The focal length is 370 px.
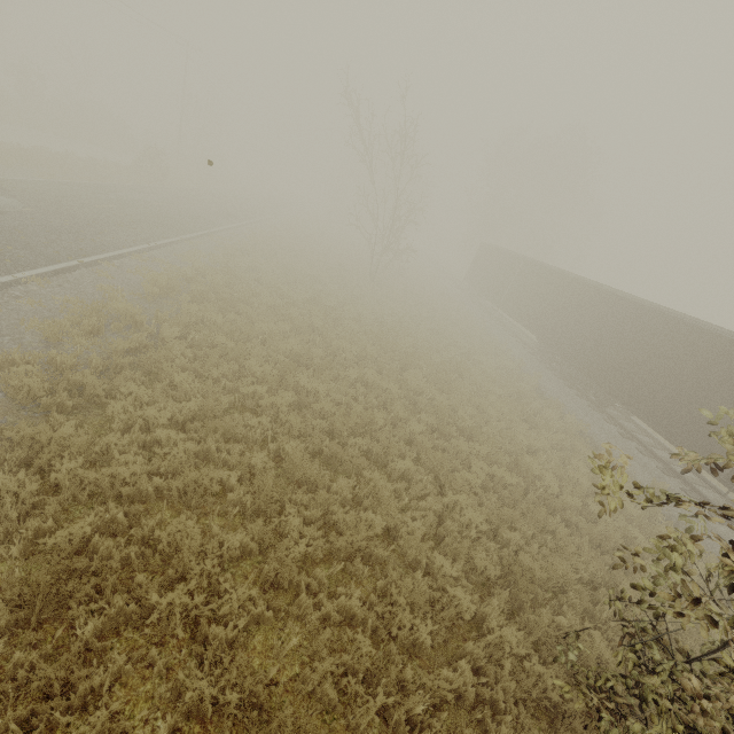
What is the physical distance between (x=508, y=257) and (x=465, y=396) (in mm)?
18530

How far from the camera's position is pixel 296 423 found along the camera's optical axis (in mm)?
7898

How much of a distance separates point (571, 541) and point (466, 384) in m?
7.07

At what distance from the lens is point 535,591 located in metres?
6.53

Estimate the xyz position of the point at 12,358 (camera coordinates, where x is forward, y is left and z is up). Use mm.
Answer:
(6617, 6400, 155)

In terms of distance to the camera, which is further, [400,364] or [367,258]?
[367,258]

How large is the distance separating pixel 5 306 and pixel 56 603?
24.8ft

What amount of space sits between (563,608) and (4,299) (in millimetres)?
13444

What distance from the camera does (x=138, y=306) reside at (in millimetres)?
9961

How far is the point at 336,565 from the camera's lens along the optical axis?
5.62 metres

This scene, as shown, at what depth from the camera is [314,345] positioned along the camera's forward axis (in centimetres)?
1274

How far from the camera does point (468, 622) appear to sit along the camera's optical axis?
5.86m

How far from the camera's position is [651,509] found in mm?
10508

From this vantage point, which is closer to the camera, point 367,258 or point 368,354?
point 368,354

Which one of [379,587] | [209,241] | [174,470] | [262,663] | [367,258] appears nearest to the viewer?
[262,663]

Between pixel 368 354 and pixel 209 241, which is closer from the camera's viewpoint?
pixel 368 354

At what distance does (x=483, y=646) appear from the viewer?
526cm

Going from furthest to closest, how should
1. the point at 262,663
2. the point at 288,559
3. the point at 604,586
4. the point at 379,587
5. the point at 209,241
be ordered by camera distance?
the point at 209,241, the point at 604,586, the point at 379,587, the point at 288,559, the point at 262,663

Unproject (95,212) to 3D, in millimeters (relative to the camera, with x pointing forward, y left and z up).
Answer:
(16000, 11825, 6725)

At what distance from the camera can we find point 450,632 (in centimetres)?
560

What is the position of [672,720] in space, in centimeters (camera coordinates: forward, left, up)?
(287, -239, -277)

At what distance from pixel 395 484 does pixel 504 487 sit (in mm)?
3818
